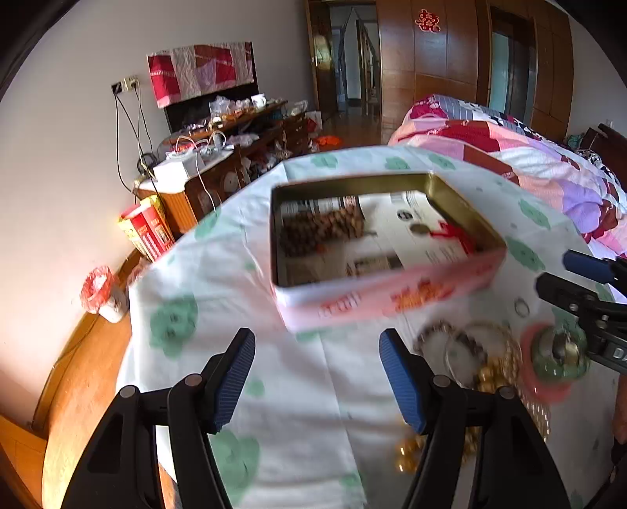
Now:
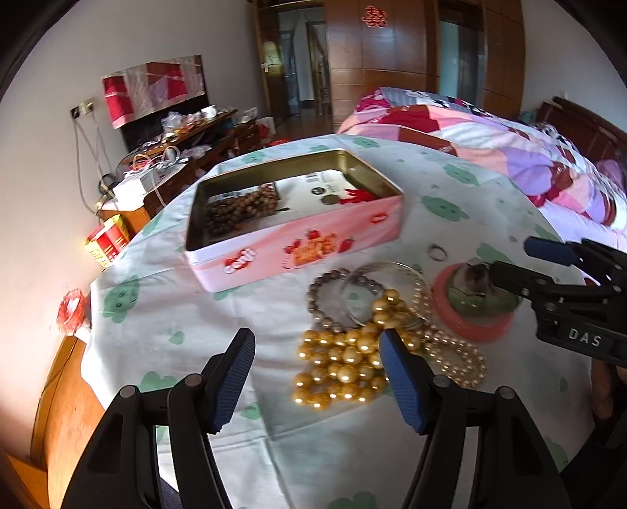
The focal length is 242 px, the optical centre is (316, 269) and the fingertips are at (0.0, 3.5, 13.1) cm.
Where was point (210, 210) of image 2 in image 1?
[289, 225]
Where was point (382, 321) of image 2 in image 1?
[486, 390]
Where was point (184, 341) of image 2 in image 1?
[265, 394]
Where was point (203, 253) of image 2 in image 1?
[299, 293]
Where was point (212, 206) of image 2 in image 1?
[291, 220]
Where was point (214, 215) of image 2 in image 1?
[293, 232]
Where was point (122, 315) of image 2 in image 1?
[176, 347]
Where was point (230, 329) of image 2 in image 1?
[322, 384]
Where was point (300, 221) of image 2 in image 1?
[412, 269]
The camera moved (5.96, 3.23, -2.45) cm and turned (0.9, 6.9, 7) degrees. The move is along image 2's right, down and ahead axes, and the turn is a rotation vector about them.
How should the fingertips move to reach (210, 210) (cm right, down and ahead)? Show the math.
Match in image 1: (289, 225)
Lens distortion: too large to triangulate
Estimated depth ≈ 24.4 cm
Right of the camera ≈ -11.7 cm
Down from the camera ≈ -6.6 cm
Offset = (right, down, depth) - fingertips = (-11.7, -6.6, 24.4) - (0.0, 3.5, 13.1) = (-11.7, -10.1, 11.3) cm
Would the fingertips close on that exact spot? no
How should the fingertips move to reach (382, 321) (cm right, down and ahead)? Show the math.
Match in image 1: (486, 390)
Lens distortion: too large to triangulate
Estimated depth ≈ 14.2 cm
Right of the camera ≈ 4.1 cm
Down from the camera ≈ 3.1 cm
Offset = (right, down, depth) - fingertips = (4.1, 3.1, 14.2) - (0.0, 3.5, 13.1) = (4.1, -0.4, 1.1) cm
Would the fingertips close on that exact spot? maybe
